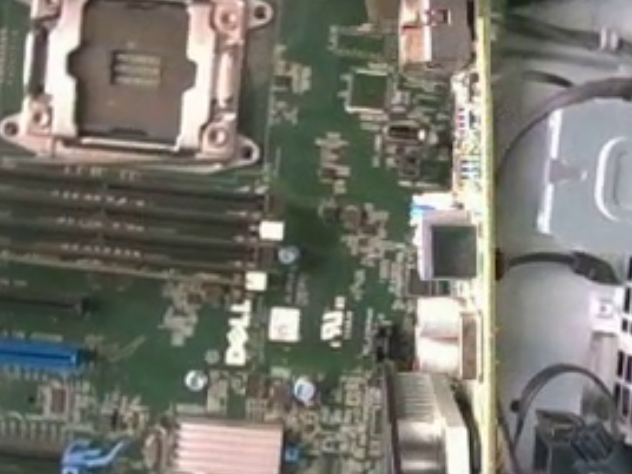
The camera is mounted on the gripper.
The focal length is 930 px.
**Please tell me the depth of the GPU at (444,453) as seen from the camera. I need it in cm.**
13.2

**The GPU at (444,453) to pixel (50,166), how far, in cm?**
27.9

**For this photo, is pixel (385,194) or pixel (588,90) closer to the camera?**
pixel (588,90)

